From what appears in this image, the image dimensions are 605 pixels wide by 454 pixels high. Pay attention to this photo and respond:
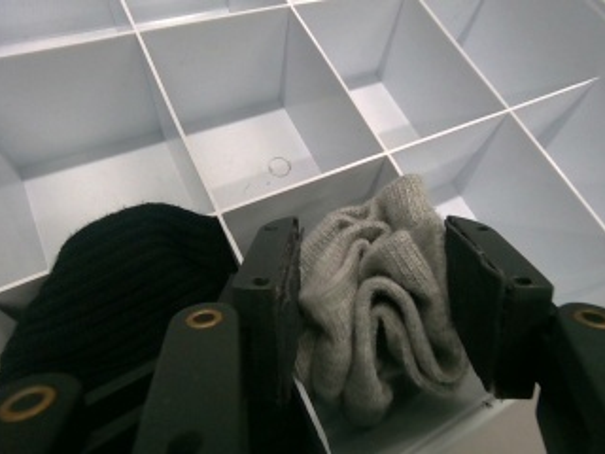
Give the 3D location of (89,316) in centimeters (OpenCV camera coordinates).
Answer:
(-5.0, 2.1, 9.9)

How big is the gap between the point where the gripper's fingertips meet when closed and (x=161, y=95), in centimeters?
8.8

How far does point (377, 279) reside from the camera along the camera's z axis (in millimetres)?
89

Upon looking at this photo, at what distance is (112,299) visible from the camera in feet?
0.33

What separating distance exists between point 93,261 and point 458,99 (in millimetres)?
160

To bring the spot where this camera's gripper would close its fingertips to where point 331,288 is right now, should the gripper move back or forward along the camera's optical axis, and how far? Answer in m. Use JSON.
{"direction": "back", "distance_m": 0.024}

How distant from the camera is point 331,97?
0.531ft

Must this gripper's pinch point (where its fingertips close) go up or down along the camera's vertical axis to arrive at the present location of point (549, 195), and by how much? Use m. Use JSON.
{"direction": "up", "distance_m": 0.020}

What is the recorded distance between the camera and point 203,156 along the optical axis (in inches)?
7.71

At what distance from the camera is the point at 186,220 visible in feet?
0.37

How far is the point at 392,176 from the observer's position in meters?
0.14

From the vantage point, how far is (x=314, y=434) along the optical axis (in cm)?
9.5

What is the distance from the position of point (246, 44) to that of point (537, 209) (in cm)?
14.0

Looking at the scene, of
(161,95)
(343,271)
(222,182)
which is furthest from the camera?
(222,182)

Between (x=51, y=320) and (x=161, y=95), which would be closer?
(x=51, y=320)

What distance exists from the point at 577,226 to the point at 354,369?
0.11 meters

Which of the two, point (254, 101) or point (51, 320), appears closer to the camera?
point (51, 320)

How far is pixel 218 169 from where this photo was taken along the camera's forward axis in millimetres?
194

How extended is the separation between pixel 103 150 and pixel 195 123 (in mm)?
42

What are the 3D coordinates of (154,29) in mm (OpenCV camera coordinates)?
(-54, -72, 152)

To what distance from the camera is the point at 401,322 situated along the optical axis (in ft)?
0.29

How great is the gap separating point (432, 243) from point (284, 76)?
5.30 inches

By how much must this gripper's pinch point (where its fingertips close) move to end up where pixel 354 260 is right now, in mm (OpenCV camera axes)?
(-5, 0, -20)

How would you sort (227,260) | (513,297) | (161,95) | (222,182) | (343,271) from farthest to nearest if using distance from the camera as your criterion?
1. (222,182)
2. (161,95)
3. (227,260)
4. (343,271)
5. (513,297)

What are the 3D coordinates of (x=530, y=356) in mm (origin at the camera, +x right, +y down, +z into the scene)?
(39, 22, 68)

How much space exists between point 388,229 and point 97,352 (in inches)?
2.94

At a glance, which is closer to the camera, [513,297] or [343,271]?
[513,297]
